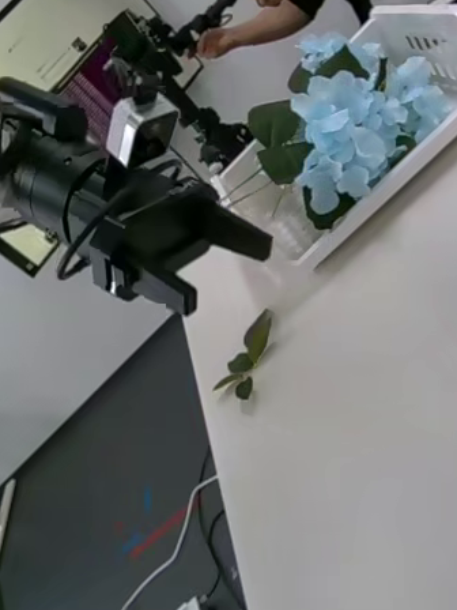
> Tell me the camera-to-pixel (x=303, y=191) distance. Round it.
67 centimeters
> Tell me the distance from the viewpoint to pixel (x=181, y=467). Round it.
200 centimeters
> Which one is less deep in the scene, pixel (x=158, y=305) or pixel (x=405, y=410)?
pixel (x=405, y=410)
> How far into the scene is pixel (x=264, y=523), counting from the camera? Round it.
52 centimeters
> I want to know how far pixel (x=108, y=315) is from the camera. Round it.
275 centimeters
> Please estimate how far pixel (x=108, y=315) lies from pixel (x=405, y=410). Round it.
240 centimeters
